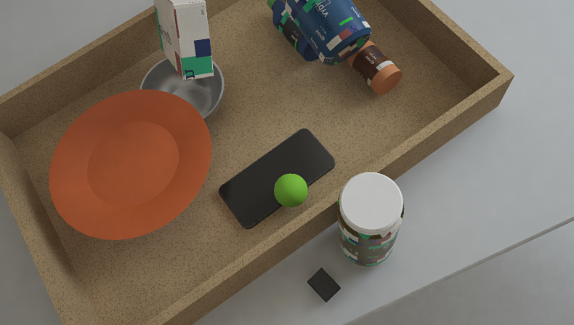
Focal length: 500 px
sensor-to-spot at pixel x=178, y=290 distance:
24.7in
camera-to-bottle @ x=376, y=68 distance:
26.5in
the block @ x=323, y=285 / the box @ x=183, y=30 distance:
13.5in
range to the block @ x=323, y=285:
23.6in
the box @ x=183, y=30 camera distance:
22.8in
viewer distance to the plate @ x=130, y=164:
25.5in
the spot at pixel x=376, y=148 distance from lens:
26.5in
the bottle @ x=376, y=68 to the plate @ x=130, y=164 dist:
13.8in
